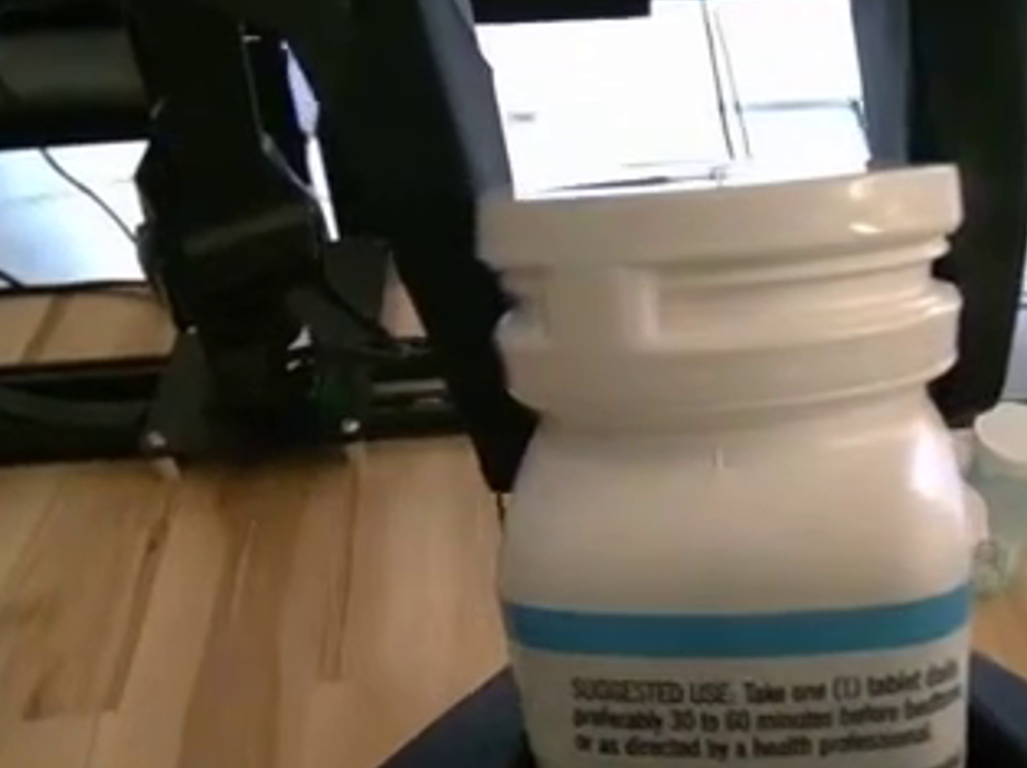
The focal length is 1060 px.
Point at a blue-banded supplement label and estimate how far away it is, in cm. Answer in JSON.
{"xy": [747, 736], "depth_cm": 7.6}
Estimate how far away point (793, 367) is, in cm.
7.2
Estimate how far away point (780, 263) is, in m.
0.07
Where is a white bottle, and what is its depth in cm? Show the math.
Pixel: (727, 338)
Edge pixels: (514, 648), (965, 630)
Span in the image = √((965 − 514)² + (648 − 630)²) = 451 px
Real span ≈ 3.3 cm
Distance from the camera = focal length × real span / span in the image = 1060 × 3.3 / 451 = 7.8 cm
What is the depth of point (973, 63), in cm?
9.3
